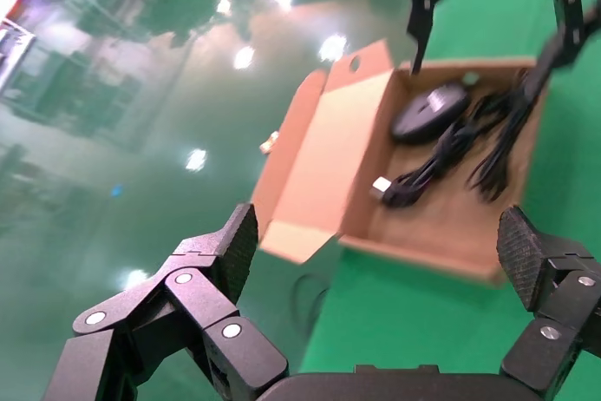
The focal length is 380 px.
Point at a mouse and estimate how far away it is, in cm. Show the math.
Pixel: (427, 111)
Edge pixels: (401, 142), (461, 82)
Apparent size = √((461 − 401)² + (142 − 82)²) = 85 px
True size ≈ 10.2 cm
Distance from the camera = focal length × true size ÷ apparent size = 380 × 10.2 ÷ 85 = 45.6 cm
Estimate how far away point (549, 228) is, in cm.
37.6
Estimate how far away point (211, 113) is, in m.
2.081
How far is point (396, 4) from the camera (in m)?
1.689
